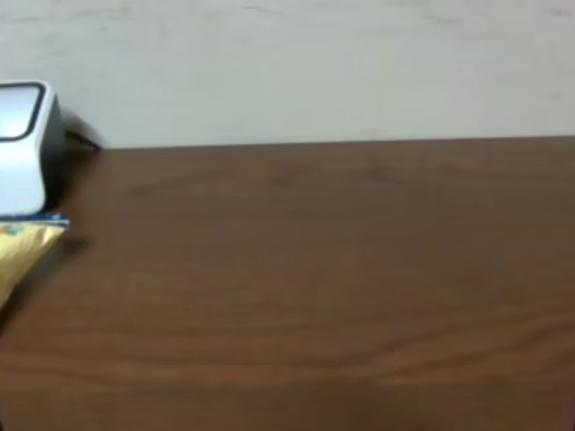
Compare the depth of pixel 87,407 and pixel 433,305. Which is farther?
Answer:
Pixel 433,305
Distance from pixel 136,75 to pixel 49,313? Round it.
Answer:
29 cm
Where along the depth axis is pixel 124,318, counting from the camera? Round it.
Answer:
37 cm
